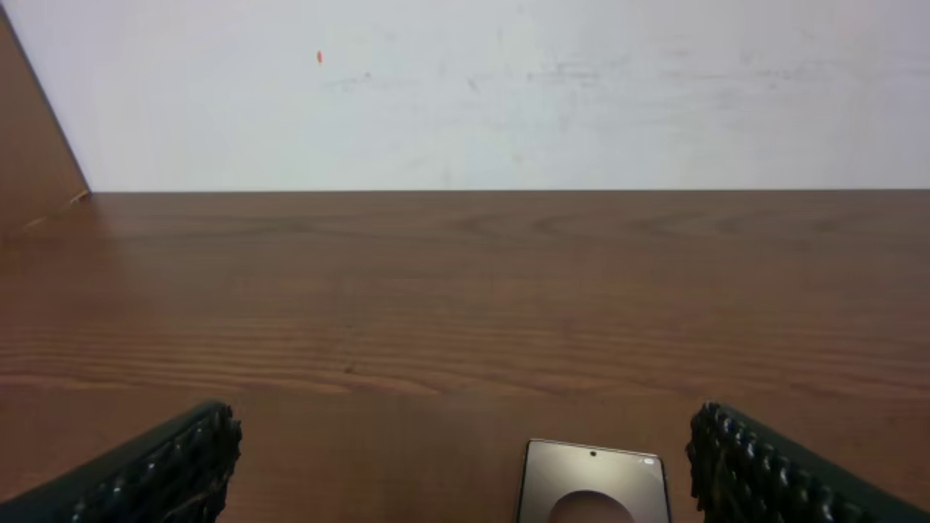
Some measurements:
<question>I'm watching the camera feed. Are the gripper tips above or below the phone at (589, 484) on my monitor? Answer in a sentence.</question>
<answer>The gripper tips appear above the phone at (589, 484) in the picture.</answer>
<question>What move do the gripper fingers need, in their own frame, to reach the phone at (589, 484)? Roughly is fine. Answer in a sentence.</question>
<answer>The fingertips need to go 66mm to the right, 147mm down and 104mm forward.</answer>
